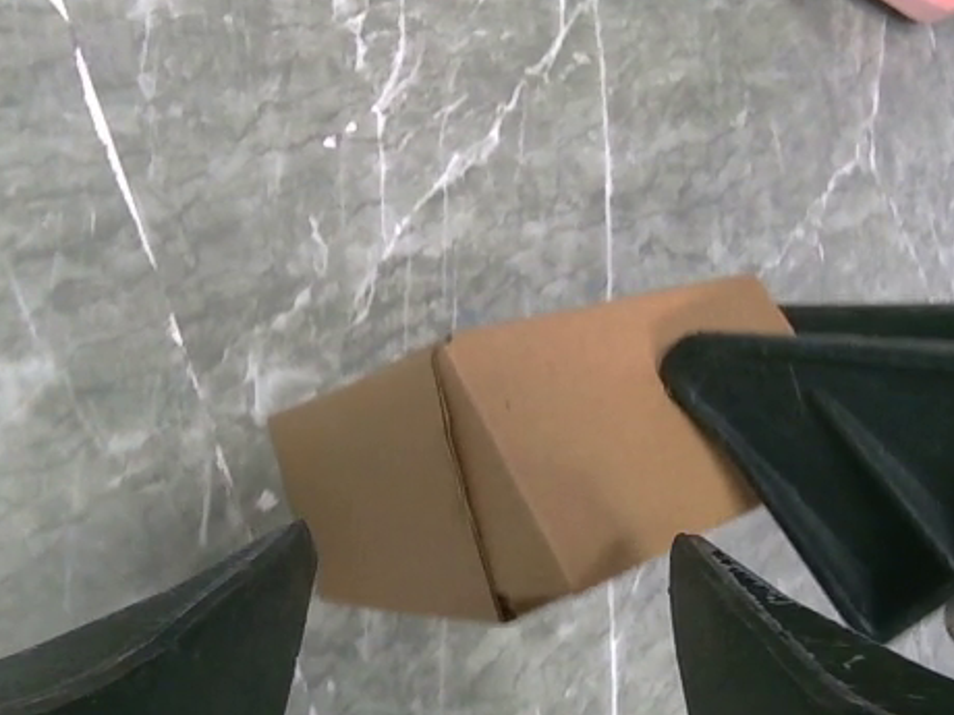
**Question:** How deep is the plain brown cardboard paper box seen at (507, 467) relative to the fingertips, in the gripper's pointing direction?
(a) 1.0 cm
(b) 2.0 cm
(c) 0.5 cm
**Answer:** b

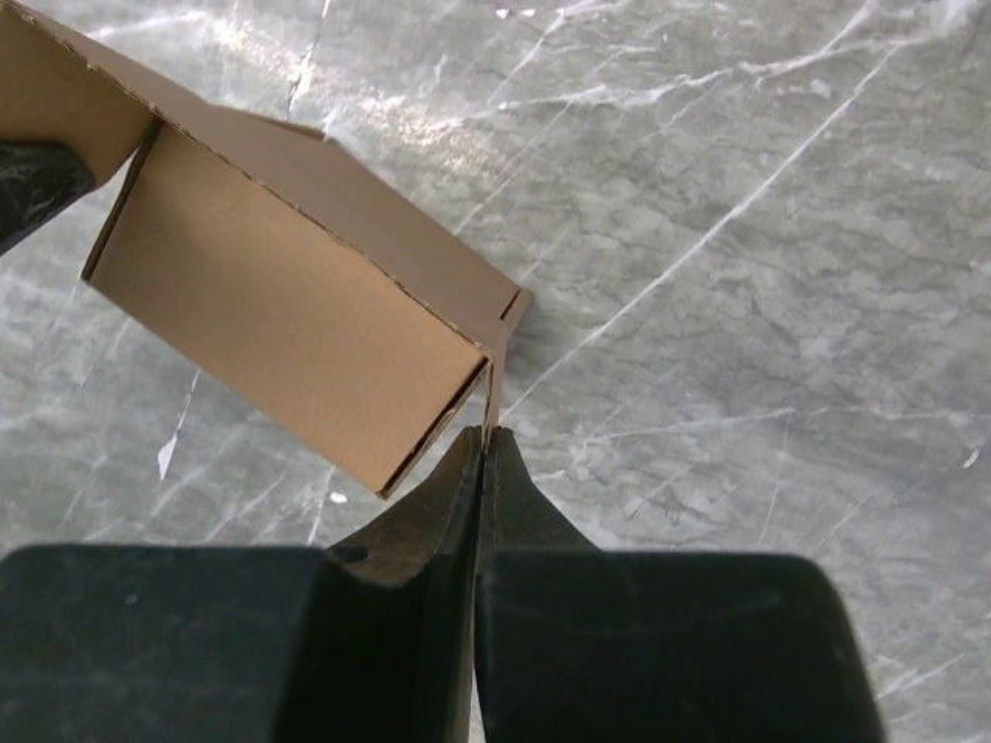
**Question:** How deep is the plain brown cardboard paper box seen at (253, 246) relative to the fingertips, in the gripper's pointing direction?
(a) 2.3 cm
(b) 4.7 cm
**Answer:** b

